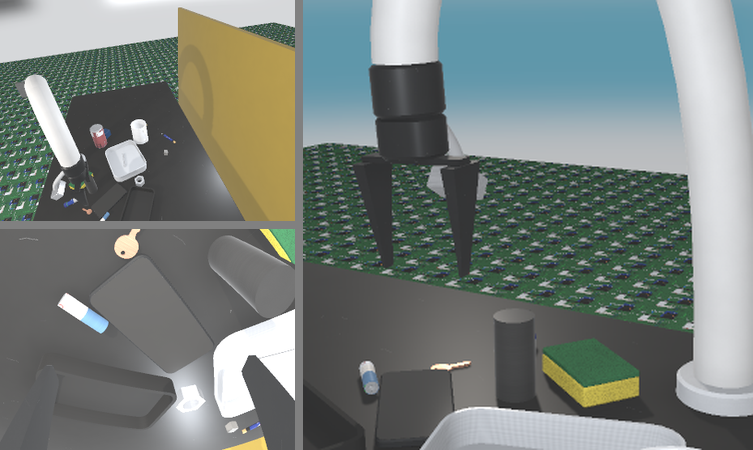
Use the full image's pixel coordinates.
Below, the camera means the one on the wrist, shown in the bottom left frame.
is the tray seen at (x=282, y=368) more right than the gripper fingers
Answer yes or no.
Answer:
yes
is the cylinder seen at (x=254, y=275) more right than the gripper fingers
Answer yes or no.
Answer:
yes
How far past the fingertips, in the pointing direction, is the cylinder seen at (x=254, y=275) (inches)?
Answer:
The cylinder seen at (x=254, y=275): 1.8in.
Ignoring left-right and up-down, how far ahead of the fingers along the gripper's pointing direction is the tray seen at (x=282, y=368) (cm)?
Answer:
11.8cm along the approach axis.
